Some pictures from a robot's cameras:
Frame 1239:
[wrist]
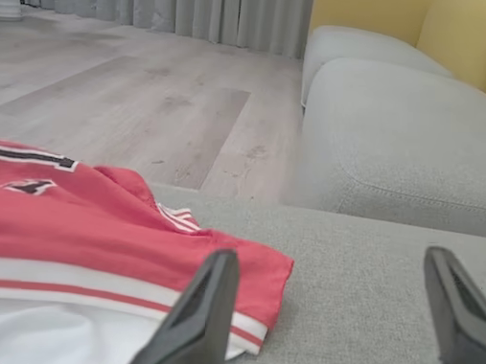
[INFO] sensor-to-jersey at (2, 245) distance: 0.7 feet
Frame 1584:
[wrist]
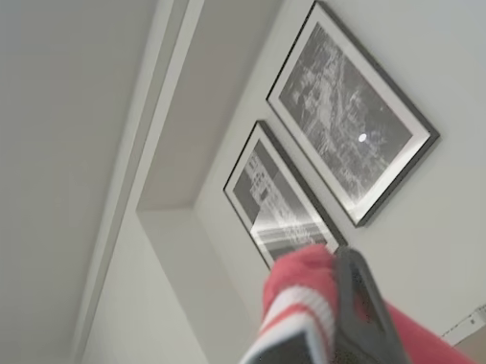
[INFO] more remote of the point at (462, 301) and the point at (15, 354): the point at (15, 354)
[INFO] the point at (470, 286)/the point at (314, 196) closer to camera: the point at (470, 286)
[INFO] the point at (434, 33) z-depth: 3.9 feet
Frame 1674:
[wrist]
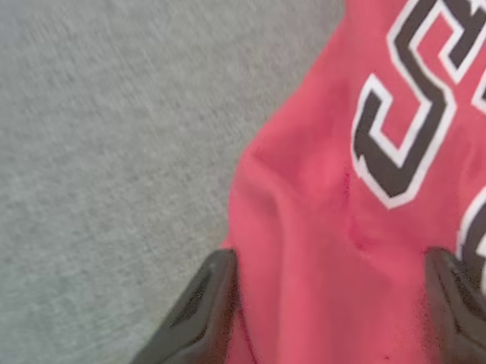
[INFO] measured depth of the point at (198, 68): 0.5 feet
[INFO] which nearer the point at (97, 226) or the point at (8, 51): the point at (97, 226)
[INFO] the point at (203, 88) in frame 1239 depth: 7.7 feet
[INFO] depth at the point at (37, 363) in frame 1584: 10.8 feet
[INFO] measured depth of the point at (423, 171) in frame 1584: 4.1 feet
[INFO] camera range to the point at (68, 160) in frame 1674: 0.4 feet
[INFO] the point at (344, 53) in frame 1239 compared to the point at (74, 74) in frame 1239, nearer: the point at (344, 53) in frame 1239
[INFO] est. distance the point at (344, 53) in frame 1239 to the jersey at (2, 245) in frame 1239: 5.6 feet
